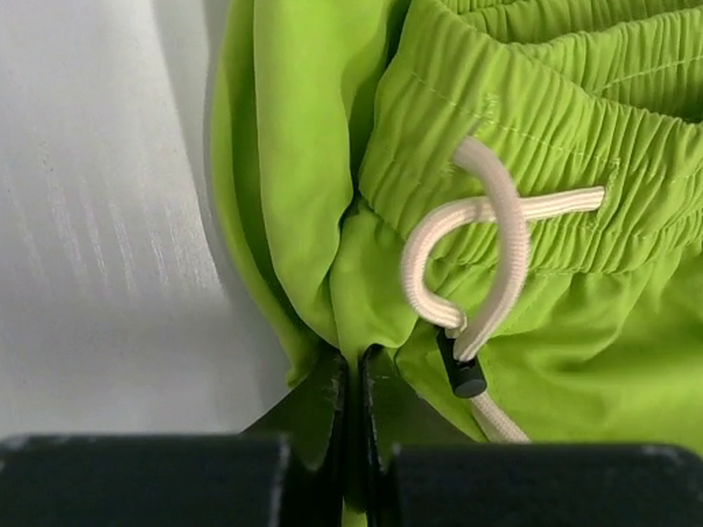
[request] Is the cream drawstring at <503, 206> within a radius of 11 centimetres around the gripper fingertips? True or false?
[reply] True
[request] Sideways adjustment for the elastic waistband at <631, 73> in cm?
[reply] I'd say 7.5 centimetres to the right.
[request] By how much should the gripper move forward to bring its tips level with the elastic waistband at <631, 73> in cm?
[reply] I'd say 4.8 centimetres.
